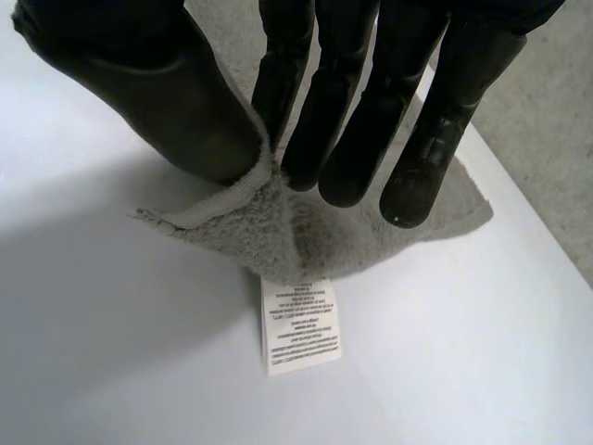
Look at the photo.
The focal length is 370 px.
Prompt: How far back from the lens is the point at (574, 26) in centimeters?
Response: ~50.1 centimeters

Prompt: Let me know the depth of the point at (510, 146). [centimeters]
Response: ~58.7 centimeters

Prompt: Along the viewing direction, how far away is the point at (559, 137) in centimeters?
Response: ~54.6 centimeters

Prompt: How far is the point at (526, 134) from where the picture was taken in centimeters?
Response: ~56.8 centimeters

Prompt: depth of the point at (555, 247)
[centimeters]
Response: ~56.2 centimeters

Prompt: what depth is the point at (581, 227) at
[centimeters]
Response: ~56.2 centimeters

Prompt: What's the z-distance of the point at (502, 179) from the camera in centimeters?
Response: ~57.2 centimeters

